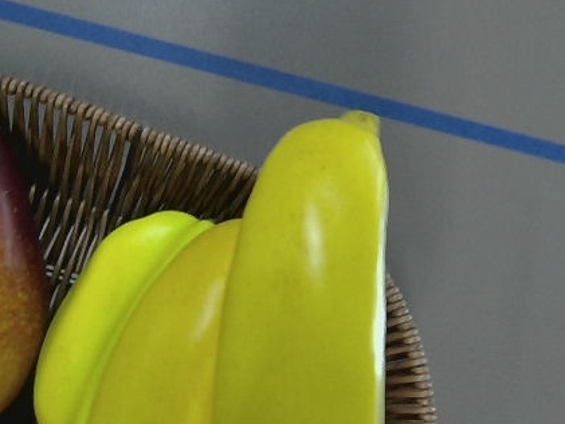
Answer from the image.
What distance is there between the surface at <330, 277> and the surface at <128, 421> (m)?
0.082 metres

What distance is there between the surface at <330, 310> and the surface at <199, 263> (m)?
0.061 metres

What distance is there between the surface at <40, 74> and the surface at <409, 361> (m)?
0.211 metres

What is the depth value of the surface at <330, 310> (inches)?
The camera is 5.1 inches from the surface at <330, 310>.

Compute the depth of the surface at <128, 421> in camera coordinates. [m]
About 0.174 metres.

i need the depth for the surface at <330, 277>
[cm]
13.2 centimetres.

